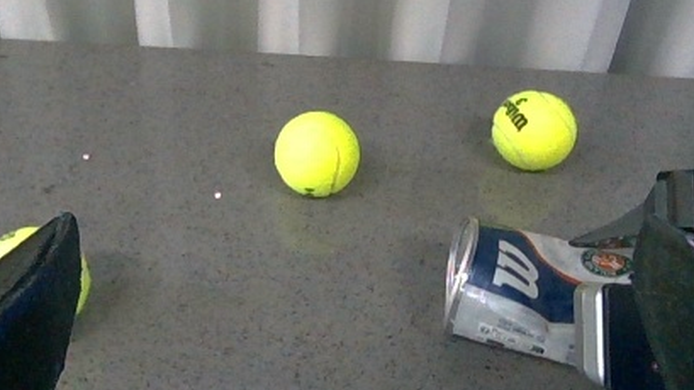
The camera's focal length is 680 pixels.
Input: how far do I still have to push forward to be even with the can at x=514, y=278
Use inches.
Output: Roughly 8 in.
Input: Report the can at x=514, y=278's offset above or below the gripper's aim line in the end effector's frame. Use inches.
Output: Down: 8 in.
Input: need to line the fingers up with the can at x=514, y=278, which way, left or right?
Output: Right.
